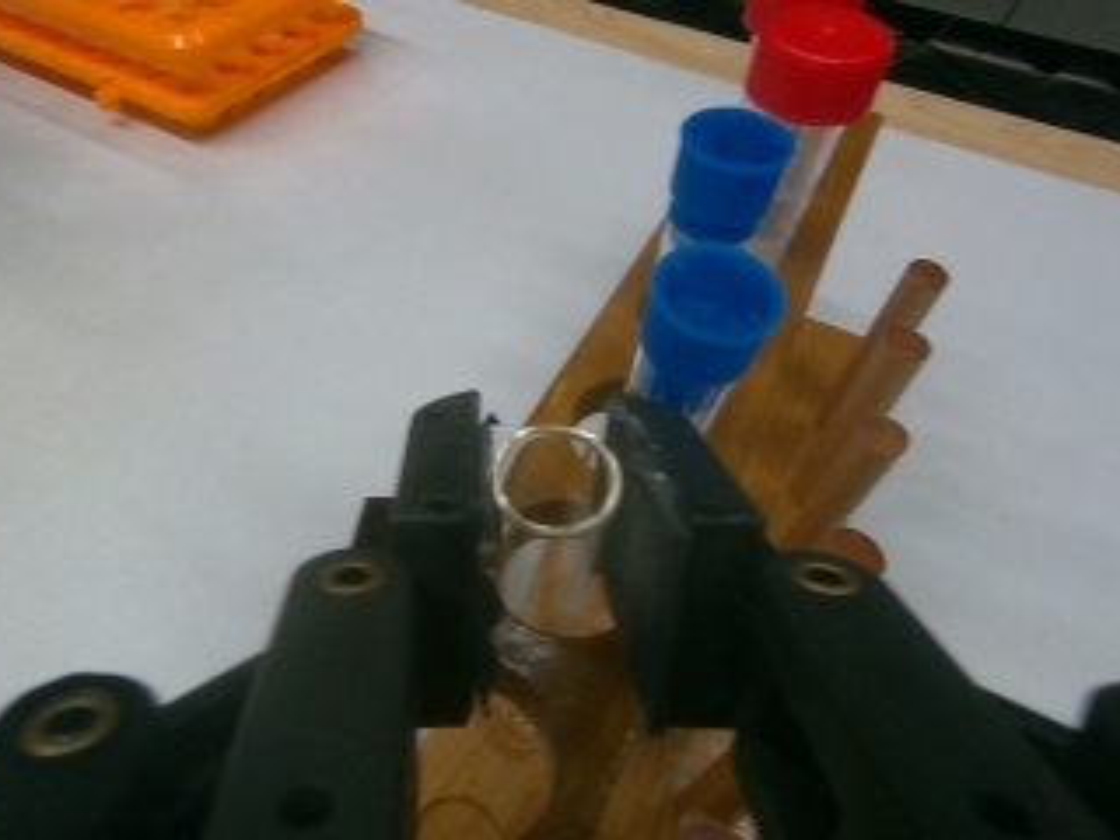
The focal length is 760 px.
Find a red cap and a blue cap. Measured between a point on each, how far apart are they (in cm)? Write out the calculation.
Red cap: pixel (820, 57), depth: about 11.7 cm
Blue cap: pixel (733, 155), depth: about 11.3 cm
Gap across the image: about 2.2 cm
Depth gap = 11.7 - 11.3 = 0.4 cm
Straight-line distance = sqrt(gap across the image^2 + depth gap^2) = sqrt(2.2^2 + 0.4^2) = 2.2 cm
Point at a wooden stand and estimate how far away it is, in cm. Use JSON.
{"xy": [554, 771], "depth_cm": 8.7}
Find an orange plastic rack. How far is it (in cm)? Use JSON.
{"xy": [176, 61], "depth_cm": 30.9}
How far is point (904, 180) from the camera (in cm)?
33.3
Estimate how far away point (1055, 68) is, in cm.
169.9
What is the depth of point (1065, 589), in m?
0.203
